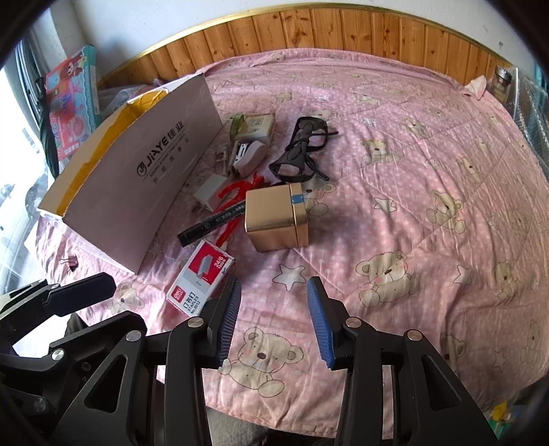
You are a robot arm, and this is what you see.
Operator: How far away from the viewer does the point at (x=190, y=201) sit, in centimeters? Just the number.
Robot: 26.5
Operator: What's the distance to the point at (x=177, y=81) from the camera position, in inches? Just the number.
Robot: 11.2
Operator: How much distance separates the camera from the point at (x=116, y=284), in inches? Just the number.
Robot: 8.4
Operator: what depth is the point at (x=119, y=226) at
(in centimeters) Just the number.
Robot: 19.5
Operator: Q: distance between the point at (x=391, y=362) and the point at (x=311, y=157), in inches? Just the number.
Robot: 10.2
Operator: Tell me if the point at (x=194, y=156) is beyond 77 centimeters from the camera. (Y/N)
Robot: N
